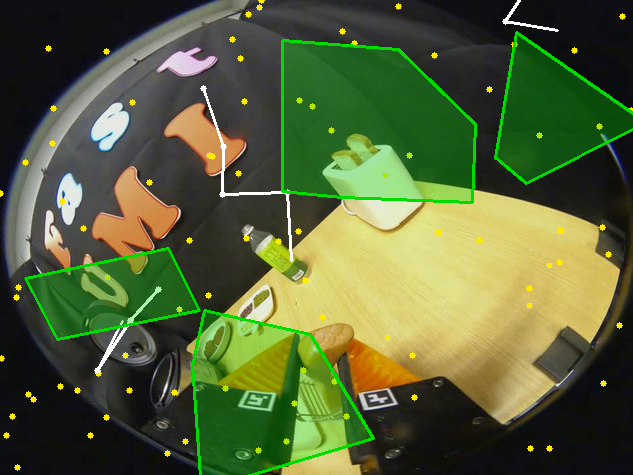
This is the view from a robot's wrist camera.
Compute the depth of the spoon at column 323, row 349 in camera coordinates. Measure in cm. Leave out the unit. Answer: 10.6
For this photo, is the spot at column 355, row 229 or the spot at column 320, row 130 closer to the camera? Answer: spot at column 355, row 229
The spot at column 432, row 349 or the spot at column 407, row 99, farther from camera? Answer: spot at column 407, row 99
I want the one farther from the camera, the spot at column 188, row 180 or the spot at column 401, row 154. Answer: spot at column 401, row 154
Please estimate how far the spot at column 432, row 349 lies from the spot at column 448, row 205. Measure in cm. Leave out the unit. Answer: 30.8
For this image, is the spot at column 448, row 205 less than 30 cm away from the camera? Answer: No.
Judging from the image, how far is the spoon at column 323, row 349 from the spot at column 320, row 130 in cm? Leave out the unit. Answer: 73.9
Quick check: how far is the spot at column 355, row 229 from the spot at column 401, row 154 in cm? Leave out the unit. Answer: 48.3
